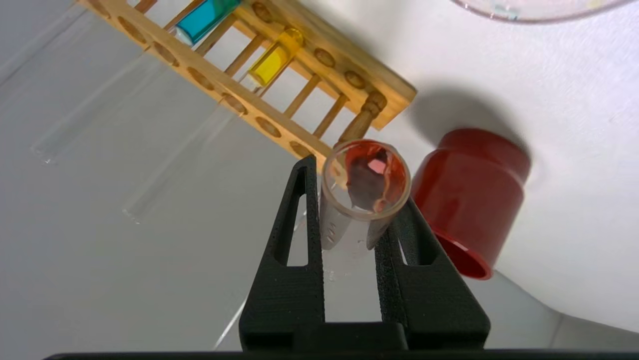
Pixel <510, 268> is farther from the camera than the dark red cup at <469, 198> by 9.0 inches.
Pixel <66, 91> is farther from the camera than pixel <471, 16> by 9.1 inches.
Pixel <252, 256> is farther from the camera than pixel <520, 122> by 8.0 inches.
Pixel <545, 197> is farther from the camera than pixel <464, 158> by 1.4 inches.
